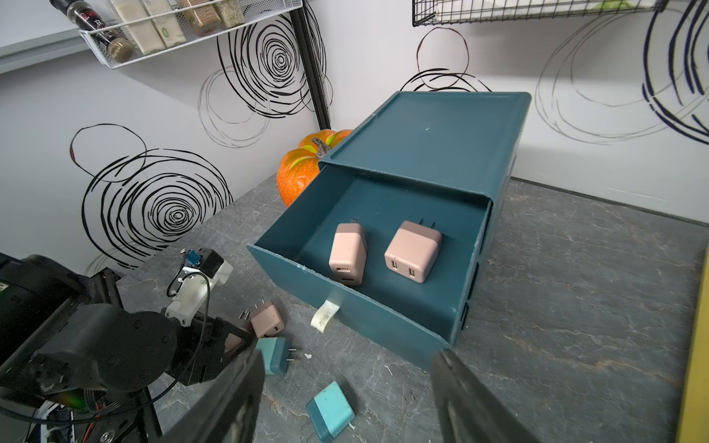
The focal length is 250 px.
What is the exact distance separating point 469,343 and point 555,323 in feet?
0.38

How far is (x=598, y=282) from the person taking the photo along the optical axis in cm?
35.4

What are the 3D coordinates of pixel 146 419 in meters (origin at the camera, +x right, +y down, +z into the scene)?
(-0.279, 0.258, 0.344)

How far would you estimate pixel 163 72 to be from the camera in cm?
55.6

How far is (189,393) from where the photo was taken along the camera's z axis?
0.36 m

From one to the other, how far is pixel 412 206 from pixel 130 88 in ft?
2.09

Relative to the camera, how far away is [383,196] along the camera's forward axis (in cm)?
32.4

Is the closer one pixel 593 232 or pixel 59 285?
pixel 59 285

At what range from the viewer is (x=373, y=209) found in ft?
1.03

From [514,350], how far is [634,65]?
1.438ft

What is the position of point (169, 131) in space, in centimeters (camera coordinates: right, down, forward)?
(-43.0, -20.0, 60.0)

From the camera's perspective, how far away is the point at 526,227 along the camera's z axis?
442mm

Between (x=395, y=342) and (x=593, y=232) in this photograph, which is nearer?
(x=395, y=342)

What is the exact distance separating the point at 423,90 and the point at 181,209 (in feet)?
2.29

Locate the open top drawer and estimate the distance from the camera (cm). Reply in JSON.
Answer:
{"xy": [384, 318], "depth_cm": 16.7}

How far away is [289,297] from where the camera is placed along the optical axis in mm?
441

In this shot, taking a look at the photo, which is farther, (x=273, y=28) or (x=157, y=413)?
(x=273, y=28)

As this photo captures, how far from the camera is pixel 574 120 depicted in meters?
0.45
